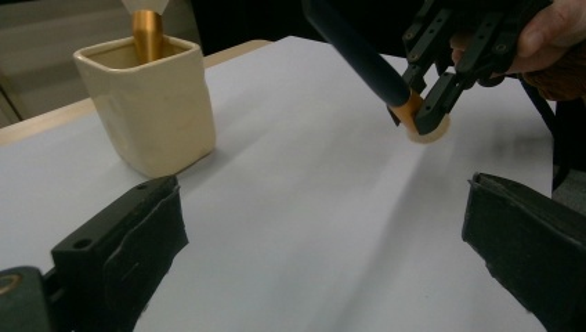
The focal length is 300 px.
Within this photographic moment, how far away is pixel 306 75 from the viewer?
490mm

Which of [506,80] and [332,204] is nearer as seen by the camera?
[332,204]

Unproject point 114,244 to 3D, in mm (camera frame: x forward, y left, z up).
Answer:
(62, 37, -16)

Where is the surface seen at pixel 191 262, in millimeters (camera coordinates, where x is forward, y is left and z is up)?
(215, 73, -69)

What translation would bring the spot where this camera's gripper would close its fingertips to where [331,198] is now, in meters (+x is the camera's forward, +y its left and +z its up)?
(0.153, -0.024, -0.021)

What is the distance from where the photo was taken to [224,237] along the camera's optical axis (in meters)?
0.233

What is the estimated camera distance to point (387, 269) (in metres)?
0.211

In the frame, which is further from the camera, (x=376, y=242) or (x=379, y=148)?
(x=379, y=148)

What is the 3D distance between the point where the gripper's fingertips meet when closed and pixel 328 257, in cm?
12.1

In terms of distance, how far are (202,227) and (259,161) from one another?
95 millimetres

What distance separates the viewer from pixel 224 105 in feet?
1.327

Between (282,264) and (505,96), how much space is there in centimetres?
42.0

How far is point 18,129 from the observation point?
396 mm

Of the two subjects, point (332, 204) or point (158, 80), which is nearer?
point (158, 80)

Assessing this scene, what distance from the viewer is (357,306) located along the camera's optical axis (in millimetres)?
190

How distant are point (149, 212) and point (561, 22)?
25.4cm

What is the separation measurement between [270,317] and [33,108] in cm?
148.8

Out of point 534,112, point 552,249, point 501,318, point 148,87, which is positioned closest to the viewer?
point 552,249

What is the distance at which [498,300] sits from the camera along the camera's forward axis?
0.630ft

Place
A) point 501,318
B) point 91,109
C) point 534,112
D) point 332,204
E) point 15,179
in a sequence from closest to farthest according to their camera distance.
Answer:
point 501,318, point 332,204, point 15,179, point 534,112, point 91,109

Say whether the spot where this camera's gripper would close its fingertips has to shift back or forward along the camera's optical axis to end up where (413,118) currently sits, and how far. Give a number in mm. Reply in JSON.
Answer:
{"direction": "forward", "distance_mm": 83}

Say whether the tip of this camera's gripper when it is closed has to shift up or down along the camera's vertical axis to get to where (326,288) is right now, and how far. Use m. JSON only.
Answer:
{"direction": "down", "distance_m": 0.074}

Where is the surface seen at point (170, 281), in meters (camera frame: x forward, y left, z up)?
(0.203, 0.083, -0.078)

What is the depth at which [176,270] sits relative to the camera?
0.210 metres

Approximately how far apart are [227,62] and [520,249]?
533 mm

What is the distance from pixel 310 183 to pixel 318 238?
64 millimetres

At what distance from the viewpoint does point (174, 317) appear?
184 mm
